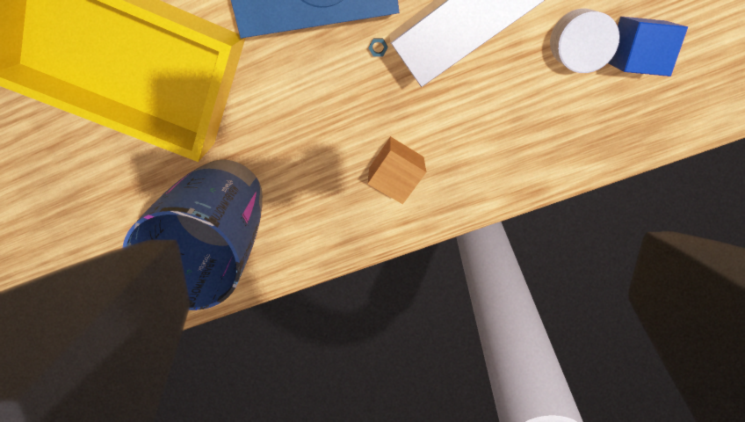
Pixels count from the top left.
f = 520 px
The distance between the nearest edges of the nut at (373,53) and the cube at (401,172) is 2.6 in.
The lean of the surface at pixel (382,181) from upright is 90°.
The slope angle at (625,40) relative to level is 90°.
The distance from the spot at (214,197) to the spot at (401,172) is 5.6 in.
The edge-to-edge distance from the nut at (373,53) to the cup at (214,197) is 5.6 in.
